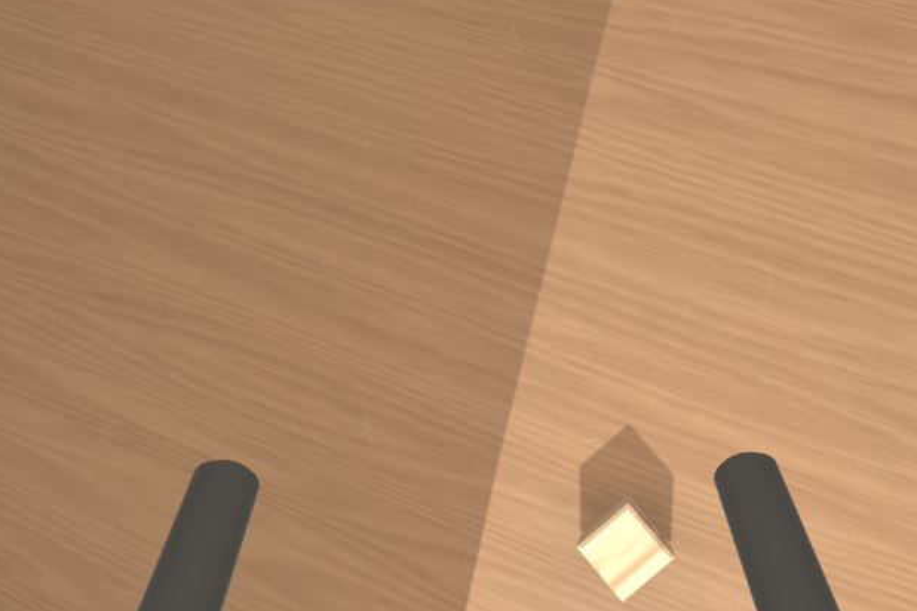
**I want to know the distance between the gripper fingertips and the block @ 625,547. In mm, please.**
The block @ 625,547 is 136 millimeters away.

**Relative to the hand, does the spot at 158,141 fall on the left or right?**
Should be left.

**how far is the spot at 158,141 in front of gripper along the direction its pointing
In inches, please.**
That'd be 9 inches.

